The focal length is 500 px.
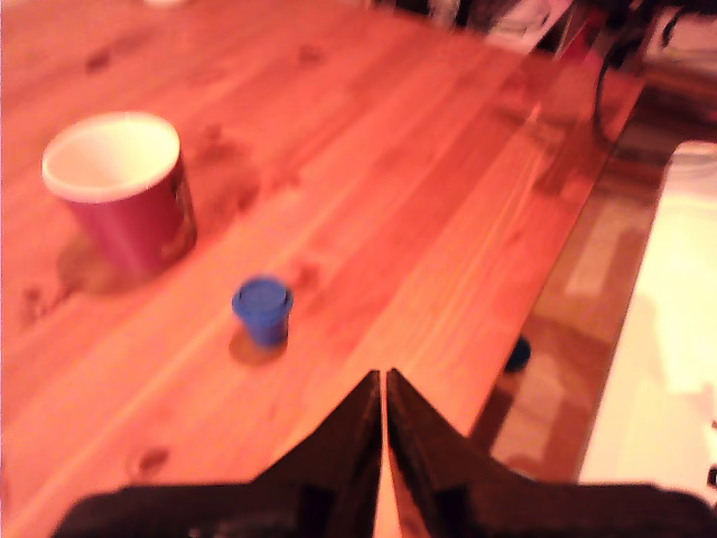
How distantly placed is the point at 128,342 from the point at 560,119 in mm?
445

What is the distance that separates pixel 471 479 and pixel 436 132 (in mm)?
451

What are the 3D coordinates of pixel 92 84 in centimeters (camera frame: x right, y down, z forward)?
(-27.8, -19.5, 52.5)

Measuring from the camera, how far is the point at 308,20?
0.639 metres

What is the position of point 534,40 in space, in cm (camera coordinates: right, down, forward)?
(46.5, -62.6, 136.8)

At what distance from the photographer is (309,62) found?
57.1 centimetres

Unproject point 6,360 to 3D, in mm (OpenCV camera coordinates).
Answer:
(-220, 54, 314)

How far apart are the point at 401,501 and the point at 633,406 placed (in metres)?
0.267

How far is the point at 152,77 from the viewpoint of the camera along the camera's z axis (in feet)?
1.764

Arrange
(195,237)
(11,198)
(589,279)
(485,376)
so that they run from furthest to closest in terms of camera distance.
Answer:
(589,279)
(11,198)
(195,237)
(485,376)

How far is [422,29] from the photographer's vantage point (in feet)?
2.081

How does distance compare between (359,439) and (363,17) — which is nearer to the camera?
(359,439)

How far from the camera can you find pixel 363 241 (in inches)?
15.42

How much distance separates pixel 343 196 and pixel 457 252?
0.108m

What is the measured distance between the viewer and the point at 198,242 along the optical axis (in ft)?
1.260

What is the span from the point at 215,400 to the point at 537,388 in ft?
3.103

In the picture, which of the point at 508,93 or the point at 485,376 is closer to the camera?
the point at 485,376

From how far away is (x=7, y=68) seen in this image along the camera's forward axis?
0.540m

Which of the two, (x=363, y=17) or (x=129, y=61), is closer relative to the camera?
(x=129, y=61)

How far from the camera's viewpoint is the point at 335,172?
44.7 centimetres

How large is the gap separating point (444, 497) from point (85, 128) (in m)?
0.359

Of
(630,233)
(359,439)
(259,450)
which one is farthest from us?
(630,233)

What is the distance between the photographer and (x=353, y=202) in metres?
0.421
